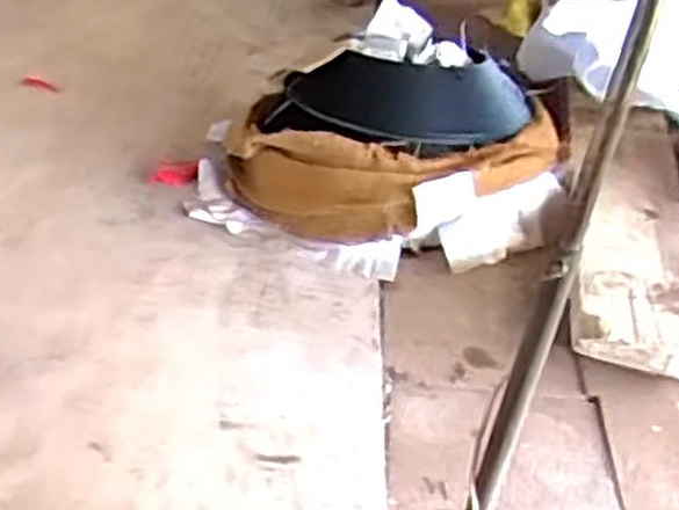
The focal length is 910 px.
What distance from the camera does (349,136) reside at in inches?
59.68

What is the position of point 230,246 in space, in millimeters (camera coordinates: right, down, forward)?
(-184, -15, 1526)

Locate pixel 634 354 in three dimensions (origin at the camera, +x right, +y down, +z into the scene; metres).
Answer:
(0.420, 0.141, 1.298)

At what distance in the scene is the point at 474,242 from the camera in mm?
1522

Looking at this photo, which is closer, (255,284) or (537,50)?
(255,284)

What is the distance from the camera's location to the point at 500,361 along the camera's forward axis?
1.35 meters

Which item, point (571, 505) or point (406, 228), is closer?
point (571, 505)

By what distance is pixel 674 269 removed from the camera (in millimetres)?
1419

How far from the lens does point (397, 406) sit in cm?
126.1

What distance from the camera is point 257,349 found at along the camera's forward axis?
1.33 m

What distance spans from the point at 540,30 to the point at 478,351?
29.12 inches

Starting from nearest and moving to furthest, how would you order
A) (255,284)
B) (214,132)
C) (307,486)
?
(307,486)
(255,284)
(214,132)

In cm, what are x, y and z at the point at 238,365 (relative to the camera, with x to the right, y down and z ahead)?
(-14.5, 15.9, 130.1)

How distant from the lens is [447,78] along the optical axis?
1.59 metres

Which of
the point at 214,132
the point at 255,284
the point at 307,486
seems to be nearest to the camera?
the point at 307,486

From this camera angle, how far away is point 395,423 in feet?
4.06

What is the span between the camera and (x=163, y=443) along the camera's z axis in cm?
116.7

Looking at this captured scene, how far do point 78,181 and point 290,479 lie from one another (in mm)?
766

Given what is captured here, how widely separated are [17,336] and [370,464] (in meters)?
0.55

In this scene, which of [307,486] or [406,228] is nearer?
[307,486]

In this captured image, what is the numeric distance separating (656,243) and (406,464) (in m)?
0.60

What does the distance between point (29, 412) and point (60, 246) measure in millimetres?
389

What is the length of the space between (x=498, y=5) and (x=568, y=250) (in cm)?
196.0
